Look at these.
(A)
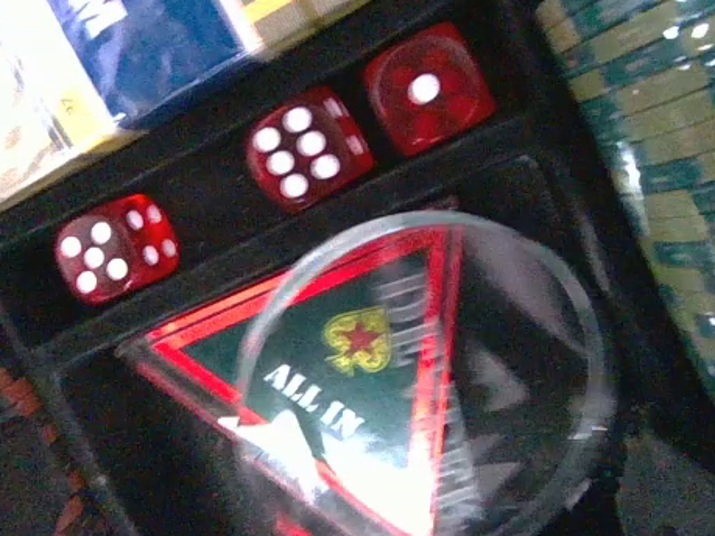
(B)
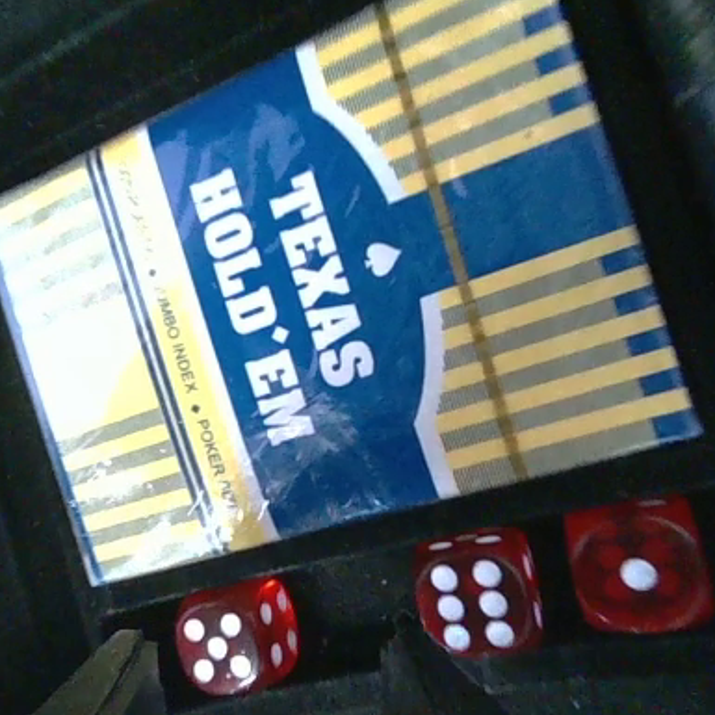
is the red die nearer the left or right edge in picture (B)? Right.
